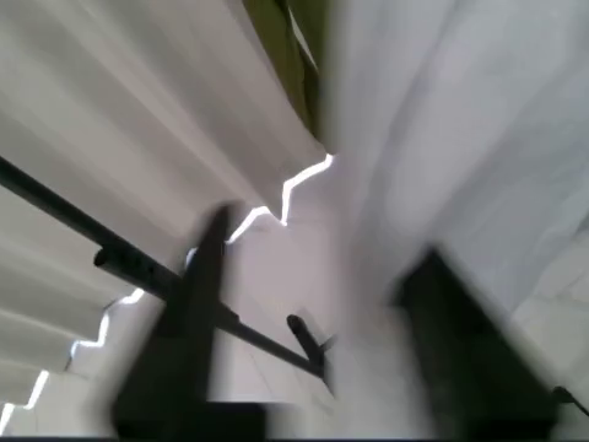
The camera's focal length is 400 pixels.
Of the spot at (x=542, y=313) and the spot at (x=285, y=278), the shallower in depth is the spot at (x=542, y=313).
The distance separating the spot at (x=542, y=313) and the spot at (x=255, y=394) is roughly 72.6 centimetres.
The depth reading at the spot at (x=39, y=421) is 126.0 centimetres.
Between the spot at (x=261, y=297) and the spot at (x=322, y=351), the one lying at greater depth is the spot at (x=261, y=297).
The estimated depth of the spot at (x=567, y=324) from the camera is 91.3 centimetres.
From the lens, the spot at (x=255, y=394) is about 104.1 centimetres away.
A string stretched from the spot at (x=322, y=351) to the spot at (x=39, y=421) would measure 100.7 centimetres.
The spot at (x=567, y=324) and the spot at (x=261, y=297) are 75.4 centimetres apart.
